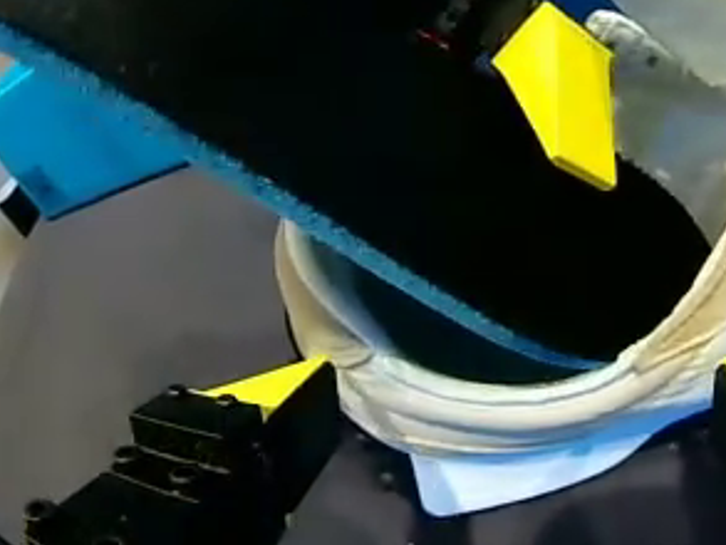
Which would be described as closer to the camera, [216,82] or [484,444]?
[216,82]

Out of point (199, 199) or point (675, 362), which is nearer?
point (675, 362)

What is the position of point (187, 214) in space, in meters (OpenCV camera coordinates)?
(-0.134, -0.037, 0.379)

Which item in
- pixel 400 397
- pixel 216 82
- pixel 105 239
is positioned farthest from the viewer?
pixel 105 239

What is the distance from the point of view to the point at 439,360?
12.9 centimetres

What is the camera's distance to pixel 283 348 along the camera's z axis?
0.267 metres

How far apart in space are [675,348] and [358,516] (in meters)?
0.147

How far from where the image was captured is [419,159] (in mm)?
92

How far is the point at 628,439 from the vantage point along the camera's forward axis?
15.5cm

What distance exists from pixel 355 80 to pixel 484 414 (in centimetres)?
8.1

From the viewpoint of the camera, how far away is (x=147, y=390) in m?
0.291

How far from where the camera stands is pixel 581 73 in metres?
0.099

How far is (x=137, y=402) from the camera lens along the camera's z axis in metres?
0.289

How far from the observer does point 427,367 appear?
126 mm

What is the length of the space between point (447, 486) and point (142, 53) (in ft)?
0.507

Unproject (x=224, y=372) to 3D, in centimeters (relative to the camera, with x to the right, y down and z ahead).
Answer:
(-7.7, 5.5, 27.5)

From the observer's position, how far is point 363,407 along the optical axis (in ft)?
0.463

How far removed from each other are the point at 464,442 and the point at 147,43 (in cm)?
11.8

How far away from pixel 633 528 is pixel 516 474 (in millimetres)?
47

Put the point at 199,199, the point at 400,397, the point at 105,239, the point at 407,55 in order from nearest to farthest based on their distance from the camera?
the point at 407,55, the point at 400,397, the point at 199,199, the point at 105,239

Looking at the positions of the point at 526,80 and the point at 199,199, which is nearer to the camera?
the point at 526,80

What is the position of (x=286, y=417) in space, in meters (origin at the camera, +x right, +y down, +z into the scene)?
(-0.015, 0.026, 0.091)

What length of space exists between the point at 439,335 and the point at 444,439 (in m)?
0.029
